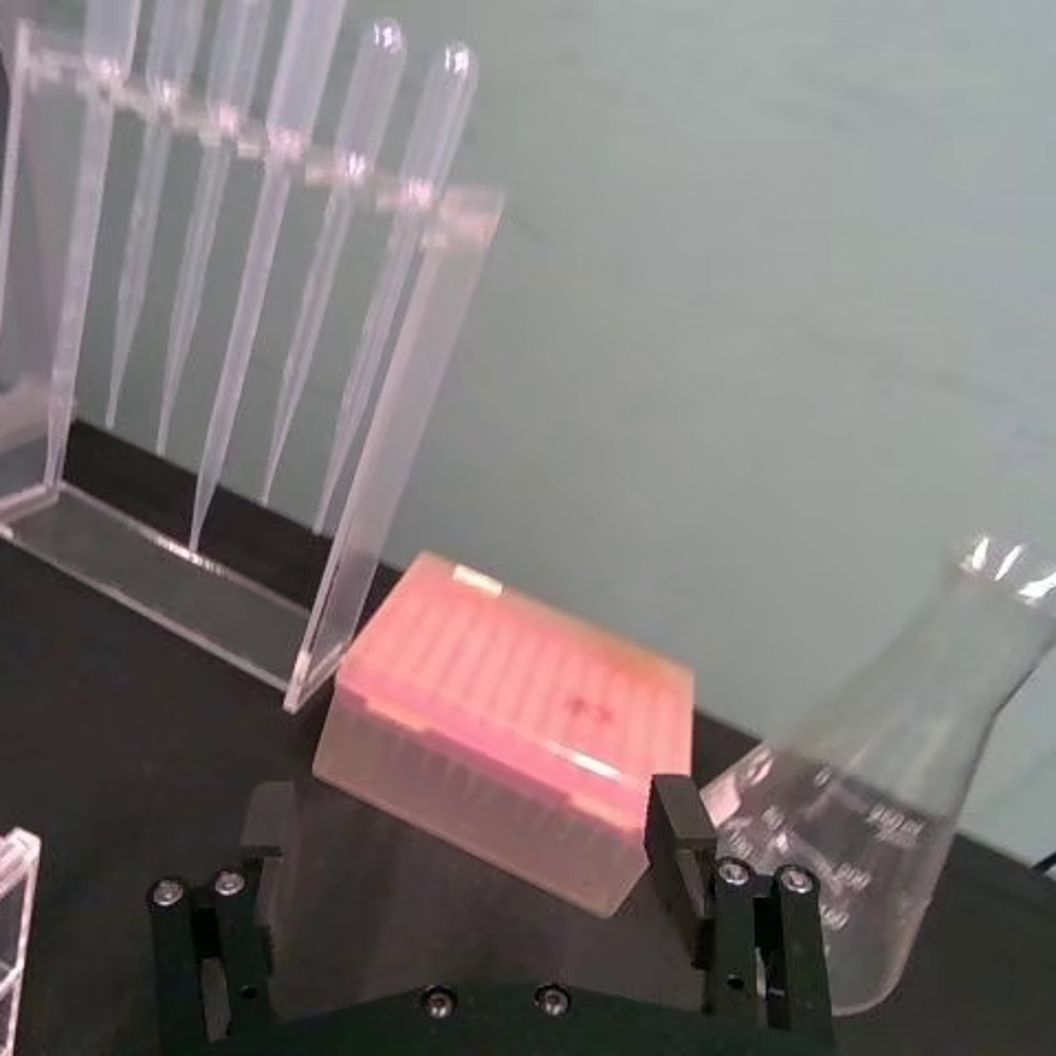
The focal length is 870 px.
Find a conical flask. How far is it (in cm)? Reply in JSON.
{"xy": [892, 817], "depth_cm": 25.2}
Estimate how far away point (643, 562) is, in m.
0.709
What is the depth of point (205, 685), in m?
0.319
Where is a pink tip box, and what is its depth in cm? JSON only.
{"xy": [509, 727], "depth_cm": 26.6}
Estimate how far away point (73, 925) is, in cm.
22.8
